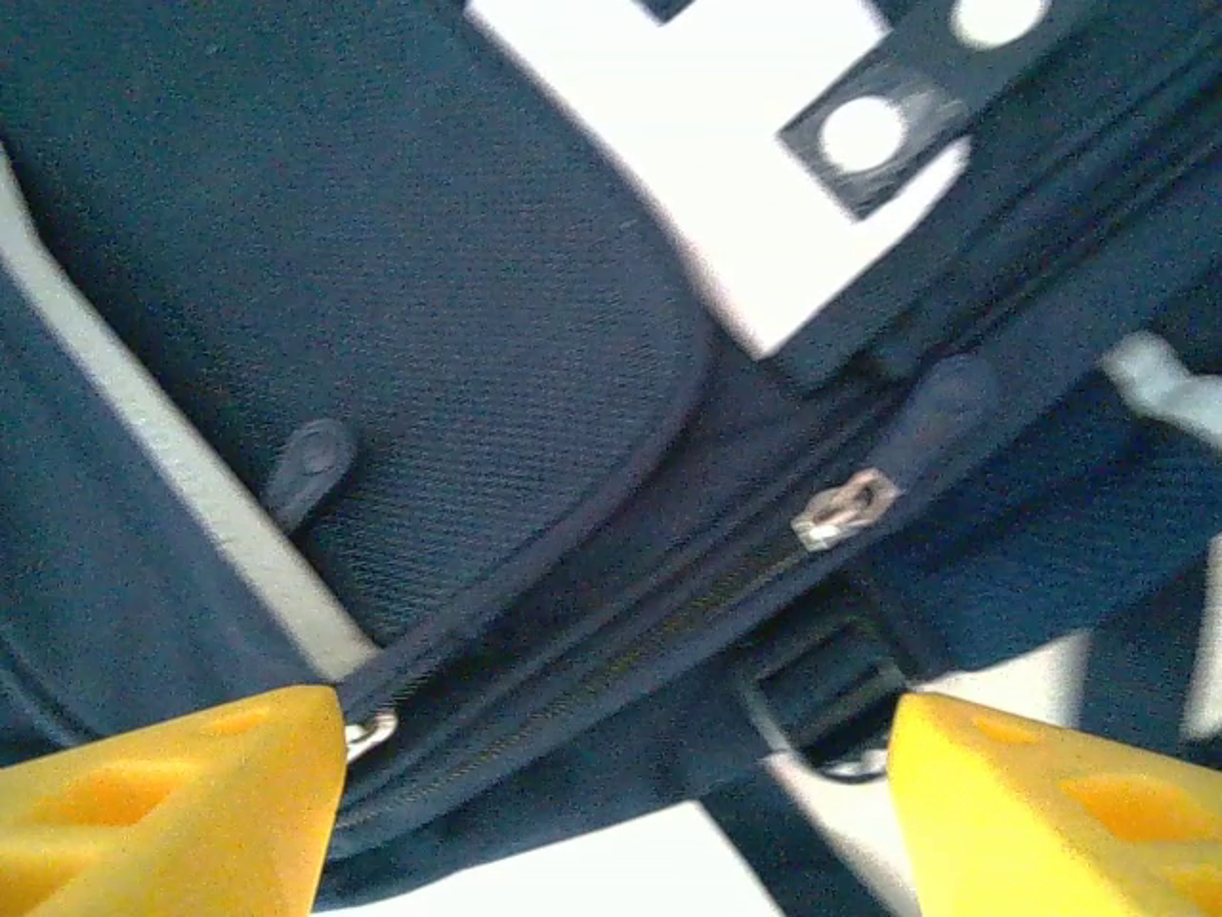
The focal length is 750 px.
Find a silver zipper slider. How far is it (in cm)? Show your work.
Pixel: (837, 514)
Edges: (799, 535), (892, 482)
Span in the image = √((892 - 799)² + (535 - 482)²) = 107 px
Physical span ≈ 2.0 cm
Distance from the camera = focal length × physical span / span in the image = 750 × 2.0 / 107 = 14.0 cm
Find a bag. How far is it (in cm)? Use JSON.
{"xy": [634, 543], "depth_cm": 15.1}
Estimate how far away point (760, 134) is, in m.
0.150
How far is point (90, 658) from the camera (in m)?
0.161
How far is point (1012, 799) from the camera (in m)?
0.067
